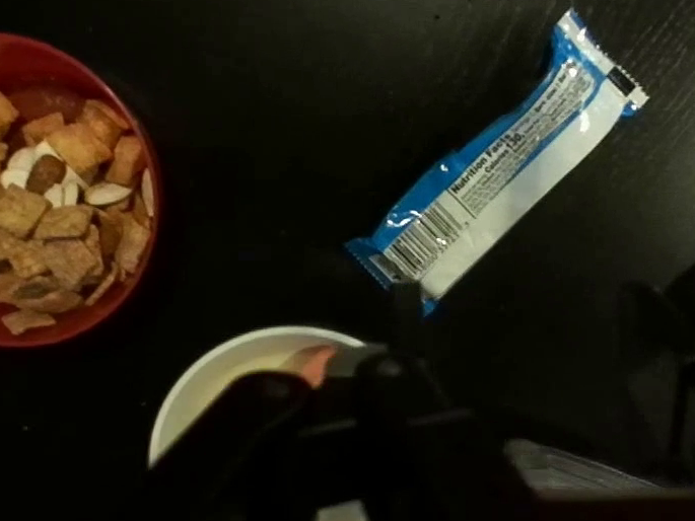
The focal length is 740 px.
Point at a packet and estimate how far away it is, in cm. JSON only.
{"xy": [486, 183], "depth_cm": 31.0}
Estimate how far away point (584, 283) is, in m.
0.34
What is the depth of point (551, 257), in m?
0.34
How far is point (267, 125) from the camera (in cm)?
32.6
